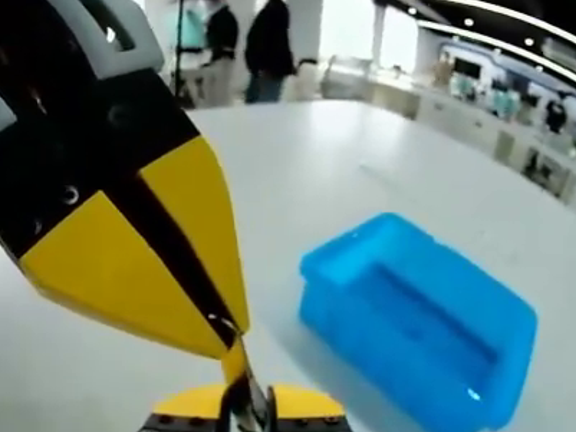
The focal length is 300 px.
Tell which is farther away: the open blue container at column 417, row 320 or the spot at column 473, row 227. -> spot at column 473, row 227
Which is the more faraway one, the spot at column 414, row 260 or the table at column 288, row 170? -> table at column 288, row 170
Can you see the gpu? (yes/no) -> no
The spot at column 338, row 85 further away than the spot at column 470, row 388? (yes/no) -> yes
